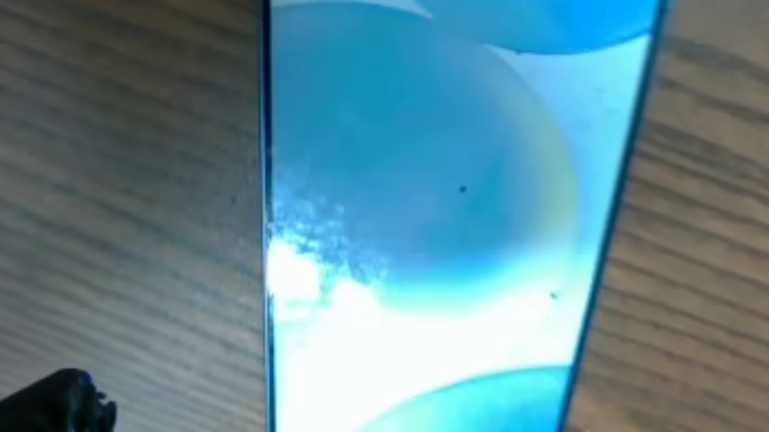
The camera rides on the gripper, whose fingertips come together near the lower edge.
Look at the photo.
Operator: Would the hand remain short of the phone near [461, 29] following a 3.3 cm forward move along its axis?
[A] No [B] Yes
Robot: [B] Yes
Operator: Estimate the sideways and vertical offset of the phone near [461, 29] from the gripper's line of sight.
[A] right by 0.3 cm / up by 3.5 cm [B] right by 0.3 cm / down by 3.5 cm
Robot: [A] right by 0.3 cm / up by 3.5 cm
